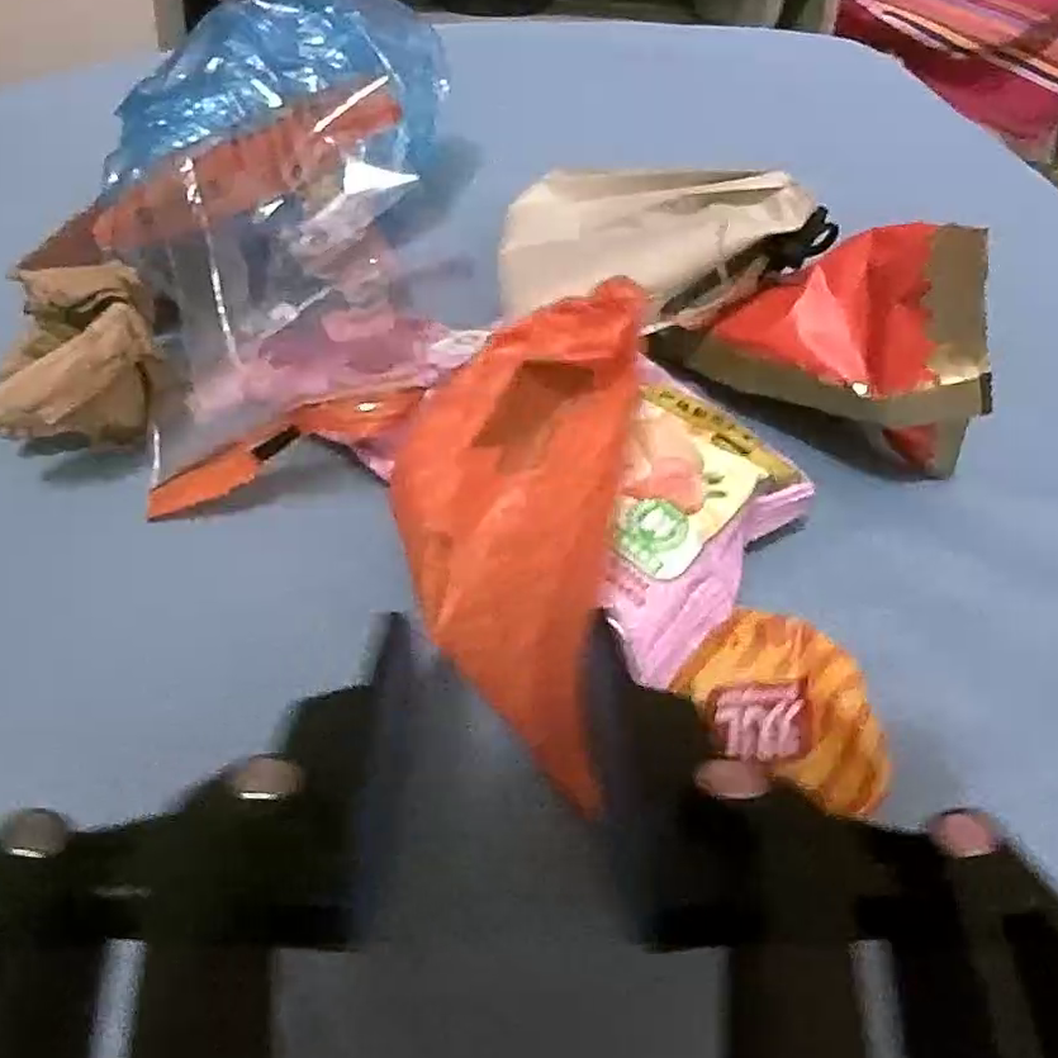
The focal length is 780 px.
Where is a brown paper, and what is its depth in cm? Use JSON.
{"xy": [684, 233], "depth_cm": 19.1}
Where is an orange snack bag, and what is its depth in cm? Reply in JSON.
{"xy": [777, 691], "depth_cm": 12.7}
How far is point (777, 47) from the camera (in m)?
0.405
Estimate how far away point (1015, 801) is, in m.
0.120
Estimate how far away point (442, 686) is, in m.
0.140
